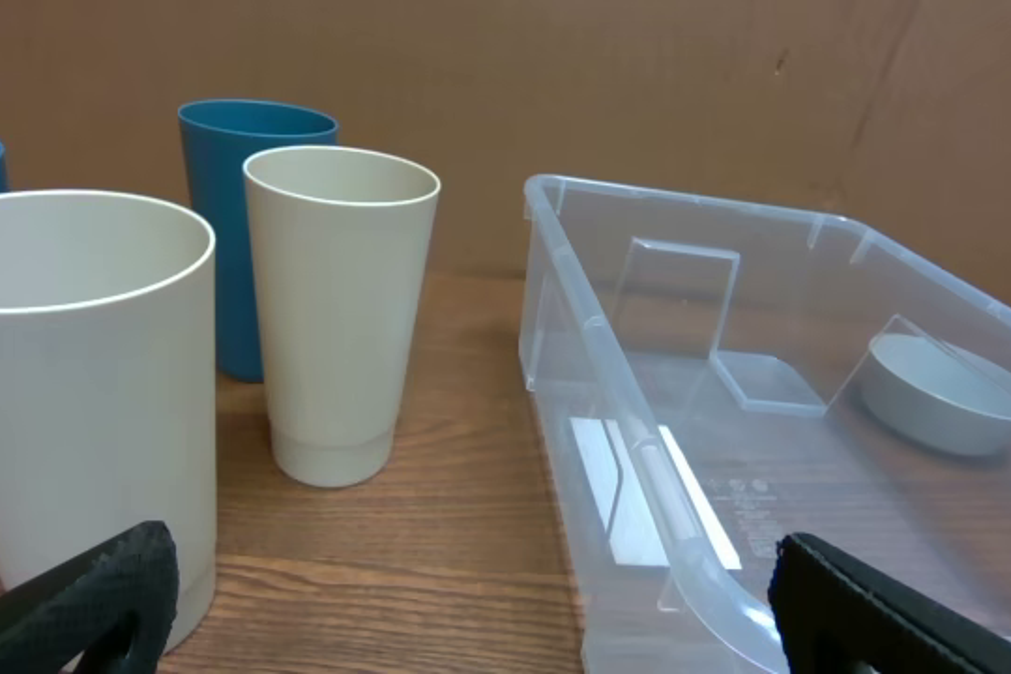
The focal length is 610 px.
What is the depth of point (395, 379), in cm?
31.7
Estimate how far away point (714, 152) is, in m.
0.571
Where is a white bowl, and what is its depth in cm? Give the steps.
Location: (946, 399)
Endpoints: (931, 447), (969, 353)
Apparent size = sqrt((969 - 931)**2 + (447 - 353)**2) = 101 px
Actual size ~ 6.7 cm
Distance from the camera = focal length * actual size / apparent size = 610 * 6.7 / 101 = 40.5 cm
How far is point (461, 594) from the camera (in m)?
0.288
